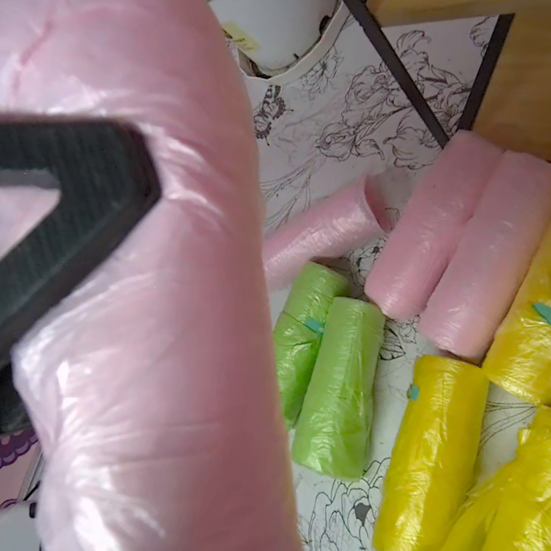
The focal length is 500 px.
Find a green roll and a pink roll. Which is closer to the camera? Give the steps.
Green roll: pixel (337, 411), depth ≈ 39.3 cm
Pink roll: pixel (475, 291), depth ≈ 35.3 cm
Depths: 35.3 < 39.3
Closer: pink roll
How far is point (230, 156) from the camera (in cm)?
10.0
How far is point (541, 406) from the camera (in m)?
0.316
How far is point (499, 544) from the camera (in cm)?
29.9
